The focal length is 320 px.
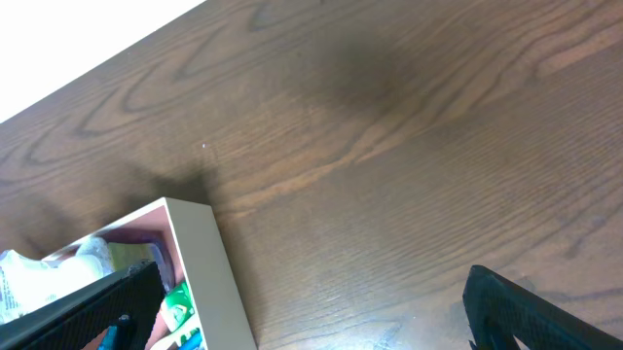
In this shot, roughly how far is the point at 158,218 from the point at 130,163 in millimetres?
146

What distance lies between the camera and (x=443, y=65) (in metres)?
0.378

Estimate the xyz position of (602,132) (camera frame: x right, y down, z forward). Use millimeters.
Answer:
(301, -42, 321)

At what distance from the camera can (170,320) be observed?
37.0 cm

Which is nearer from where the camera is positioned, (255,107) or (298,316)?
(298,316)

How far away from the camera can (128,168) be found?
18.43 inches

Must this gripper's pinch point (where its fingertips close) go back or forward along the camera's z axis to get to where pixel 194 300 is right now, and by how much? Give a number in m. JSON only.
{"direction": "forward", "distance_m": 0.206}

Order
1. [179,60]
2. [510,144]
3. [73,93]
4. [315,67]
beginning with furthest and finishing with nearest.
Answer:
[73,93], [179,60], [315,67], [510,144]

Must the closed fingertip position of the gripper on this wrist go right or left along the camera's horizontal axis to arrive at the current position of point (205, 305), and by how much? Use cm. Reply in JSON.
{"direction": "left", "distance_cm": 10.2}

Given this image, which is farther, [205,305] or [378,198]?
[378,198]

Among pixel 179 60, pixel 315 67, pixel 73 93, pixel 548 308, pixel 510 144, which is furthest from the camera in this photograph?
pixel 73 93

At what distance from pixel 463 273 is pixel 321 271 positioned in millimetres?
152

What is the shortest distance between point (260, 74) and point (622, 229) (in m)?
0.440

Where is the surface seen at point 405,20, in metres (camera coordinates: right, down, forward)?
(0.124, -0.196, 0.403)

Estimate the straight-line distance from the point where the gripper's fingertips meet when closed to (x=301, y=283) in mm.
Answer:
290

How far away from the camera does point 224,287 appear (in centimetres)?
36.2

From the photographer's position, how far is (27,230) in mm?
495

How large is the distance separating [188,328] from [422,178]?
316 mm

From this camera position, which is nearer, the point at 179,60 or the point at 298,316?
the point at 298,316

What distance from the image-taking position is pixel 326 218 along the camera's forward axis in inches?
14.86

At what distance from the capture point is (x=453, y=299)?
1.068ft

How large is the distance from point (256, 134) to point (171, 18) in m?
0.262

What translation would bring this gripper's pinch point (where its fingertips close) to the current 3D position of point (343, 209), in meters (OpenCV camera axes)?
(0.041, 0.008, 0.280)

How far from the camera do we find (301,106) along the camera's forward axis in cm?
41.6

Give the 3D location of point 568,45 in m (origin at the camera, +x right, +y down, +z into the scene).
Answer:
(0.287, -0.143, 0.347)

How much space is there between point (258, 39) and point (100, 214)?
347 mm

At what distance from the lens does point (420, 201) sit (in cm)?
35.4
